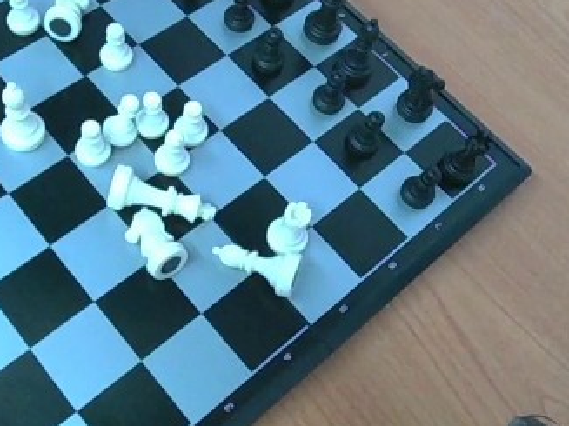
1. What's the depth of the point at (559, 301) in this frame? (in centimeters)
33.5 centimeters
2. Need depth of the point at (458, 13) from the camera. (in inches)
16.0 inches
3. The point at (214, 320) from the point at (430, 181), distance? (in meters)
0.112 meters
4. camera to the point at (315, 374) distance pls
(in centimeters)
29.8 centimeters
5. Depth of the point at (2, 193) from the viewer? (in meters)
0.287 meters
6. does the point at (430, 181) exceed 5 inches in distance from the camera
yes
